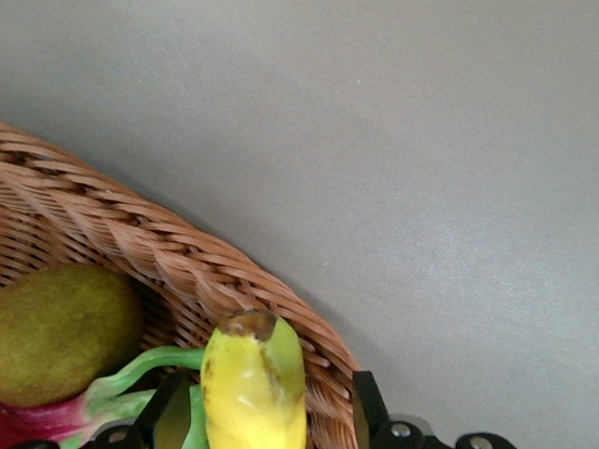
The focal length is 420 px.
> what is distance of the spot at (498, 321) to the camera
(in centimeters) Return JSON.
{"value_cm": 22.2}
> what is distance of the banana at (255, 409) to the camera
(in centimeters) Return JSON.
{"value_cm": 13.5}
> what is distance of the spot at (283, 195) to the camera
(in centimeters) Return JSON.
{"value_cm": 22.2}
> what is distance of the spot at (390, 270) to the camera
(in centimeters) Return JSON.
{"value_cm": 22.2}
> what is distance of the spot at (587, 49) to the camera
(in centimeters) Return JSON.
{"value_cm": 21.7}
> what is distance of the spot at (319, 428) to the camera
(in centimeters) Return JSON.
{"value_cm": 18.5}
